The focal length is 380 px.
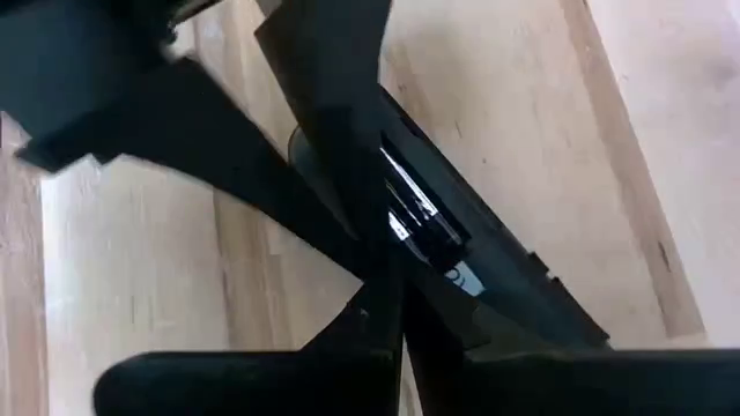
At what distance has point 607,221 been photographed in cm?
11.2

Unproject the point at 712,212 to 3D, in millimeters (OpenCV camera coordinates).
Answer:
(102, 1, 109)

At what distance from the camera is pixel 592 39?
121 millimetres

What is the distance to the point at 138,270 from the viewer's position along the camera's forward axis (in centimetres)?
12.7

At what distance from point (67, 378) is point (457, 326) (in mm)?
135

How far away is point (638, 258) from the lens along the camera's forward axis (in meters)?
0.110

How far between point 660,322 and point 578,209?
3.9cm

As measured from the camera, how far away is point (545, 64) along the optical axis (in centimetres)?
12.2

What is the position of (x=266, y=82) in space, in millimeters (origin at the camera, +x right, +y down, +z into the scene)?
(-36, -45, 132)

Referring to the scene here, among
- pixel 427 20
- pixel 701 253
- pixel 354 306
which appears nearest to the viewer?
pixel 354 306

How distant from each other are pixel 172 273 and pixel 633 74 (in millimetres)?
164

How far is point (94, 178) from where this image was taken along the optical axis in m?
0.134

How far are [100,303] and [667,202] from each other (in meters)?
0.185

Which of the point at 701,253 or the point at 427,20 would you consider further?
the point at 427,20

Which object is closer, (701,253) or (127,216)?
(701,253)

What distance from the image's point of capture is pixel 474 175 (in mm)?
119

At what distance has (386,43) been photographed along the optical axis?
13.0 cm
